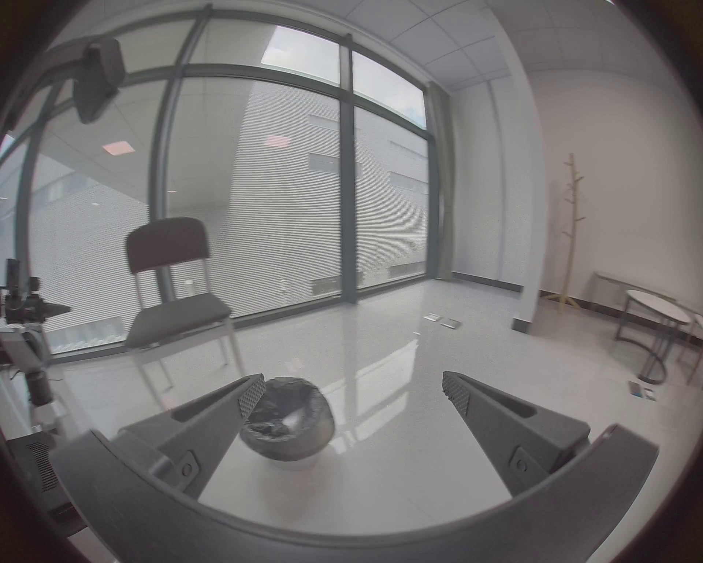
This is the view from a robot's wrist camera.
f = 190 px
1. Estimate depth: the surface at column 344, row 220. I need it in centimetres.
168.0
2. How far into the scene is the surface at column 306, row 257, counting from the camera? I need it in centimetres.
161.0
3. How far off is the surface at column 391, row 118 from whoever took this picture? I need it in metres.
1.791
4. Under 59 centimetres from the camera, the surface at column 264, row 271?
No.
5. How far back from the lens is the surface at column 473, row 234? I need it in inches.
91.8
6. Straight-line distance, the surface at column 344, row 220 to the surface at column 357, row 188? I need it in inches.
15.3
